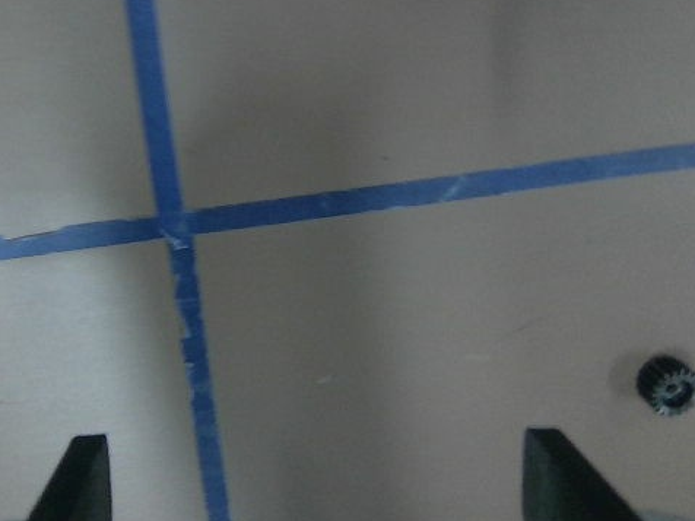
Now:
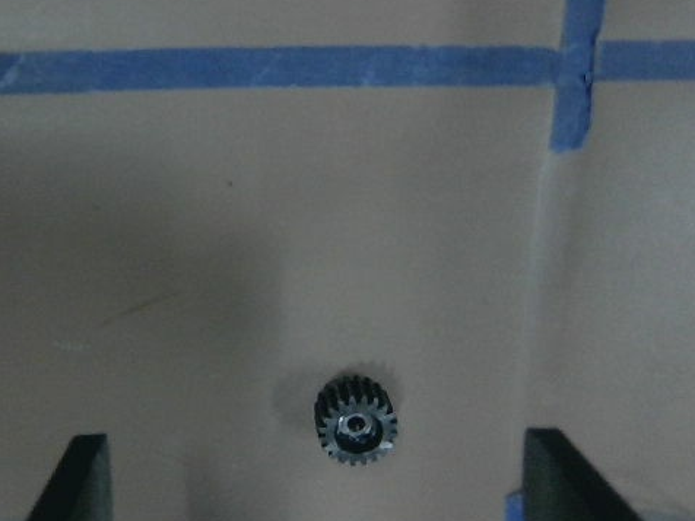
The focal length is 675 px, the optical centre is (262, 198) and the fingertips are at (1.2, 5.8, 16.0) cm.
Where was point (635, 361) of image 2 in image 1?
out of view
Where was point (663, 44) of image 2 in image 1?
out of view
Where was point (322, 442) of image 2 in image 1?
[652, 403]
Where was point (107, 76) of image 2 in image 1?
[515, 182]
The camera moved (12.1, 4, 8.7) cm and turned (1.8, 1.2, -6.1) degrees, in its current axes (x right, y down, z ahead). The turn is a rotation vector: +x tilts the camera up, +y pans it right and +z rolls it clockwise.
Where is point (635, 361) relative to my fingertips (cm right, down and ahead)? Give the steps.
In image 1: out of view, so can't triangulate
Depth: about 18.3 cm
Right of the camera = (x - centre x) * depth / focal length = (635 - 262) * 18.3 / 675 = 10.1 cm
Down from the camera = (y - centre y) * depth / focal length = (361 - 198) * 18.3 / 675 = 4.4 cm
From the fingertips = (right, down, depth) - fingertips = (10.1, 4.4, 18.3) - (1.2, 5.8, 16.0) = (8.9, -1.4, 2.3) cm
Between the fingers? no
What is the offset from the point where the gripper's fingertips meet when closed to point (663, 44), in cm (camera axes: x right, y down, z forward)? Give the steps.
In image 1: out of view, so can't triangulate
Depth: about 16.0 cm
Right of the camera = (x - centre x) * depth / focal length = (663 - 262) * 16.0 / 675 = 9.5 cm
Down from the camera = (y - centre y) * depth / focal length = (44 - 198) * 16.0 / 675 = -3.7 cm
From the fingertips = (right, down, depth) - fingertips = (9.5, -3.7, 16.0) - (1.2, 5.8, 16.0) = (8.3, -9.5, 0.0) cm
Between the fingers? no
